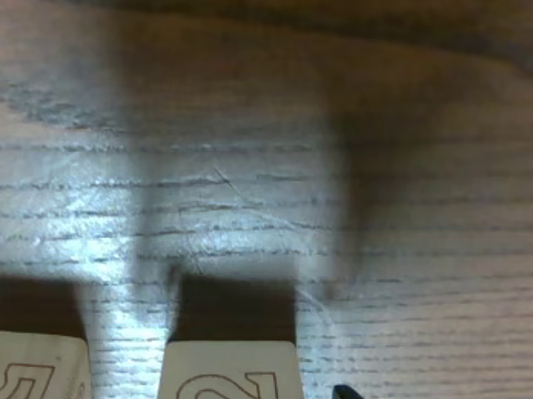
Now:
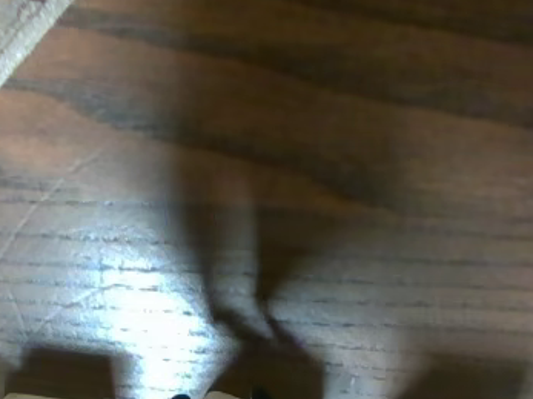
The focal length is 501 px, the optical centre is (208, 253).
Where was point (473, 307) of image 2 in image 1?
[223, 230]
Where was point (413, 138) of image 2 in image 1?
[101, 44]
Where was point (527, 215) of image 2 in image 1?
[254, 122]
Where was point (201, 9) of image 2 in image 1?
out of view
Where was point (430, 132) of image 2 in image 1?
[118, 35]
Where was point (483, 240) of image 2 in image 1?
[212, 155]
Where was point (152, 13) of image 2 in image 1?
out of view
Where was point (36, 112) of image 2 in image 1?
out of view
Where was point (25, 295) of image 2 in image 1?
out of view
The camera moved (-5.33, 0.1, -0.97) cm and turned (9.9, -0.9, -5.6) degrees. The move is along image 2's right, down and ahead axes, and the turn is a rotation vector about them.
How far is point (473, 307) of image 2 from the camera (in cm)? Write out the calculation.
In image 1: (223, 230)
Lens distortion: small
Without the rotation = (223, 230) rotated by (-9.9, 0.9, 5.6) degrees = (229, 319)
Parallax in x = 229 − 473 = -244 px
Pixels from centre = 229 − 208 = 21 px
Depth = (focal length × move right − pixels from centre × move ahead) ÷ parallax = (501 × (-5.33) − 21 × (-0.97)) ÷ (-244) = (-2670.33 − (-20.37)) ÷ (-244) = -2649.96 ÷ (-244) = 10.9 cm
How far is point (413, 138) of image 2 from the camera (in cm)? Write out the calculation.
In image 1: (101, 44)
Lens distortion: small
Without the rotation = (101, 44) rotated by (-9.9, 0.9, 5.6) degrees = (130, 132)
Parallax in x = 130 − 413 = -283 px
Pixels from centre = 130 − 208 = -78 px
Depth = (focal length × move right − pixels from centre × move ahead) ÷ parallax = (501 × (-5.33) − (-78) × (-0.97)) ÷ (-283) = (-2670.33 − 75.66) ÷ (-283) = -2745.99 ÷ (-283) = 9.7 cm
